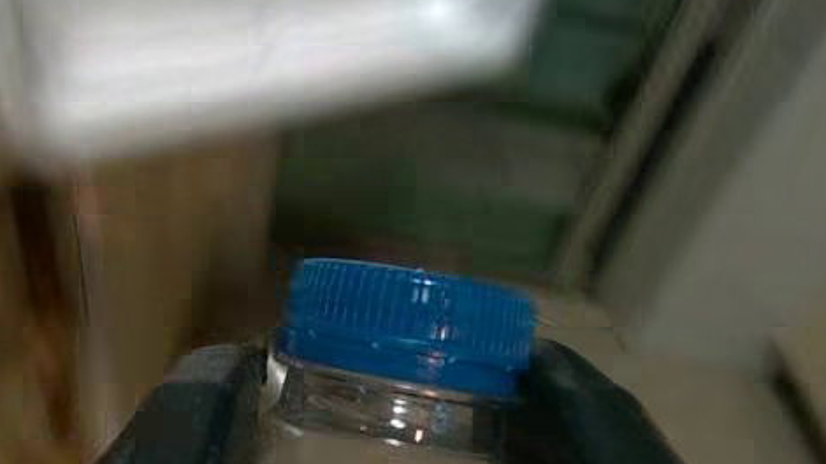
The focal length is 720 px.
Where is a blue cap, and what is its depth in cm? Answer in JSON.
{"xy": [415, 326], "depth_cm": 8.7}
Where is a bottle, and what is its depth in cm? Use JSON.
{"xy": [376, 422], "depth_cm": 8.9}
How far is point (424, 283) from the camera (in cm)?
8.7
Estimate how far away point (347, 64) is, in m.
0.377
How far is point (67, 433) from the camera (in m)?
0.667
